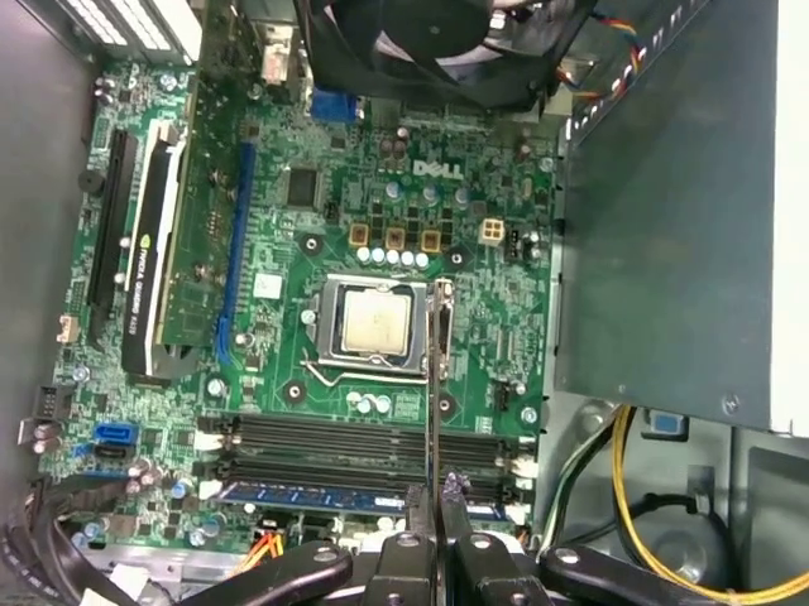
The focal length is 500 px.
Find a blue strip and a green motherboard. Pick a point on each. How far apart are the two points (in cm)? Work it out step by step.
Blue strip: at (245, 148), depth ≈ 25.1 cm
Green motherboard: at (388, 208), depth ≈ 26.1 cm
Gap in the image plane ≈ 7.7 cm
Depth gap = 26.1 - 25.1 = 1.0 cm
Distance = √(gap in the image plane² + depth gap²) = √(7.7² + 1.0²) = 7.8 cm
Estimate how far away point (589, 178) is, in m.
0.243
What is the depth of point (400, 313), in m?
0.250
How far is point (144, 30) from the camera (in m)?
0.236
